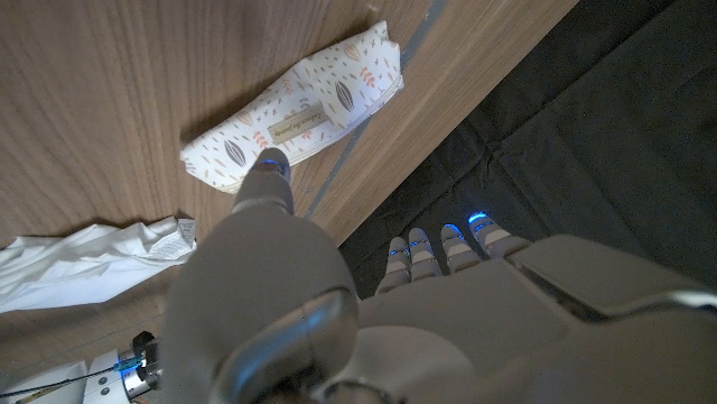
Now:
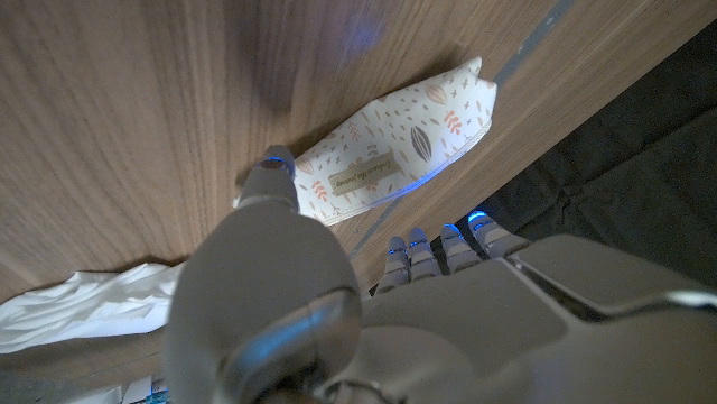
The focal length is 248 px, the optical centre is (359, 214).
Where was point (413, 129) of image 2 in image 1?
[337, 84]
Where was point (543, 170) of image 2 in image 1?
[471, 128]
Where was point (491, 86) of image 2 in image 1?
[394, 46]
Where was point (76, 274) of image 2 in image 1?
[18, 239]
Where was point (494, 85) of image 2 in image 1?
[397, 45]
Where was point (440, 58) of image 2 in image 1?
[357, 22]
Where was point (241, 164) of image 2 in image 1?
[184, 118]
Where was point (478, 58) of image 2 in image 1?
[384, 22]
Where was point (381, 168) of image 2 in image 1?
[313, 119]
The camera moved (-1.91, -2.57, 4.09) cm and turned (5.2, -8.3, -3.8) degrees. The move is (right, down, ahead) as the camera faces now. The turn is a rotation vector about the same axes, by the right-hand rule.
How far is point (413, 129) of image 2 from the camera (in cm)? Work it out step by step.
In image 1: (337, 84)
Lens distortion: small, but non-square pixels can throw off triangulation
Depth ≈ 16.9 cm
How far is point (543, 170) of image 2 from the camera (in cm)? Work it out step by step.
In image 1: (471, 128)
Lens distortion: small
Without the rotation = (471, 128) rotated by (-5.2, 8.3, 3.8) degrees = (519, 156)
Shift in x = 519 − 543 = -24 px
Pixels from centre = 519 − 359 = 160 px
Depth = (focal length × move right − pixels from centre × move ahead) / shift = (248 × (-1.91) − 160 × 4.09) / (-24) = (-473.68 − 654.4) / (-24) = -1128.08 / (-24) = 47.0 cm
